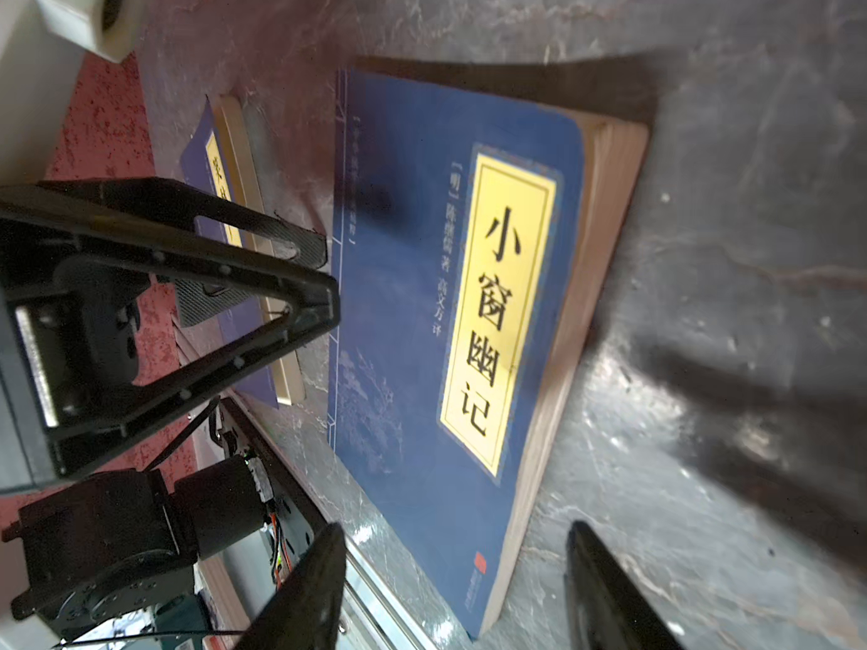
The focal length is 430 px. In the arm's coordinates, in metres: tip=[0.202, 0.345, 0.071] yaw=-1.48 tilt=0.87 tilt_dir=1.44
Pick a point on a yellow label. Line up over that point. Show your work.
Yellow label: pixel (512, 192)
Spot straight below the gripper: (583, 445)
Offset right in the image ≈ -0.018 m
Offset up in the image ≈ 0.071 m
Image right, in the arm's axes = (cos(yaw), sin(yaw)) = (cos(-1.48), sin(-1.48)) = (0.091, -0.996)
Image up, in the arm's axes = (-sin(yaw), cos(yaw)) = (0.996, 0.091)
Move = offset right × image right + offset up × image up = -0.018 × (0.091, -0.996) + 0.071 × (0.996, 0.091) = (0.069, 0.024) m
Target = tip + move = (0.202, 0.345) + (0.069, 0.024) = (0.271, 0.369) m
Length of the move = √(0.069² + 0.024²) = 0.073 m
Lined up already (within 0.02 m)? 0.073 ≥ 0.02, so no
